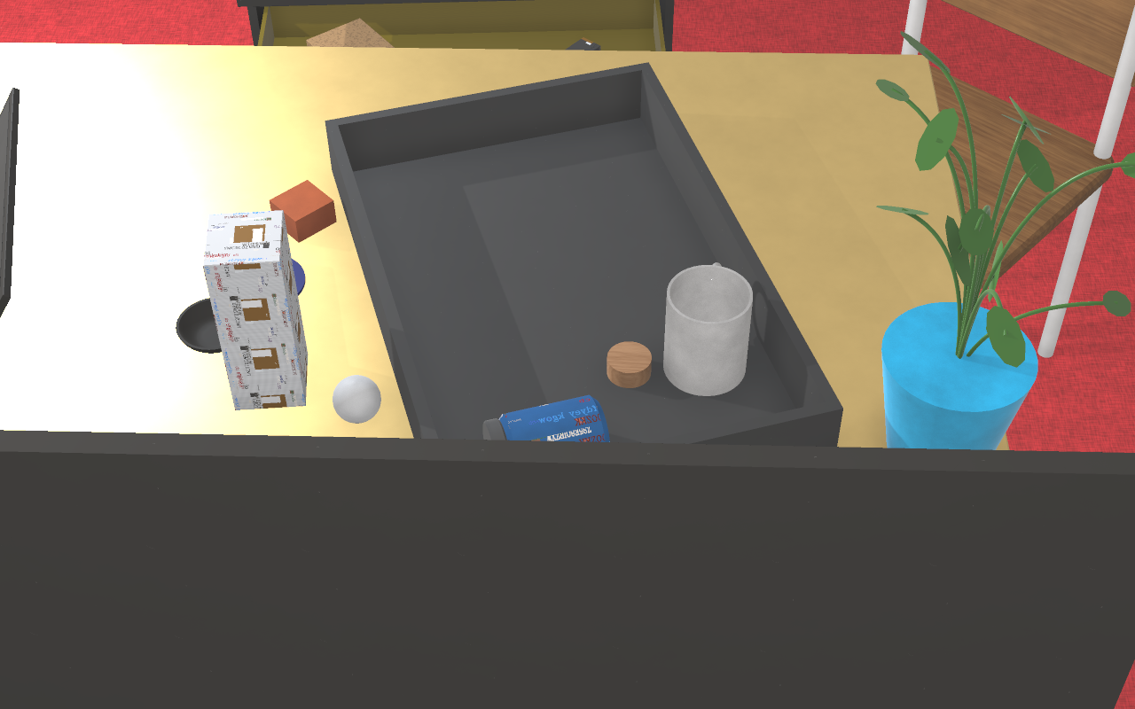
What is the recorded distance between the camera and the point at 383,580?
48.85 inches

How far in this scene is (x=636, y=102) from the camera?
2.019m

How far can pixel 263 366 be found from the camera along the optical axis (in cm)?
165.6

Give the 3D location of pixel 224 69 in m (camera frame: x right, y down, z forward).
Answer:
(-0.444, -0.369, 2.121)

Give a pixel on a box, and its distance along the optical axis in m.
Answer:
(256, 308), 1.599 m

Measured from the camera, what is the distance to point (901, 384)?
1.537m

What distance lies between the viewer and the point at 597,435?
62.73 inches

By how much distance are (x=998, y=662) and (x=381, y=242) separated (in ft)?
2.914

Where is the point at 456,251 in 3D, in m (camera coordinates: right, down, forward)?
(-0.127, -0.118, 1.866)

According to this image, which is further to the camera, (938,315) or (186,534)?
(938,315)

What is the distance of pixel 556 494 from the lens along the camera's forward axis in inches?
45.70

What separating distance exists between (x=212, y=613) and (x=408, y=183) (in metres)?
0.792

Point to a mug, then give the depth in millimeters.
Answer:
(707, 345), 1652 millimeters

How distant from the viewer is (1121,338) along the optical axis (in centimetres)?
301.1

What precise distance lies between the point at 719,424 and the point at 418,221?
0.459 meters

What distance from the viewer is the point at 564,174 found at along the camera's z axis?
1.962m

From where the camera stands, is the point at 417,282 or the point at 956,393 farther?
the point at 417,282

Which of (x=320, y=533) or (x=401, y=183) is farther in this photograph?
(x=401, y=183)

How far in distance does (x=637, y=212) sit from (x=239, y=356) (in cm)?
51.8
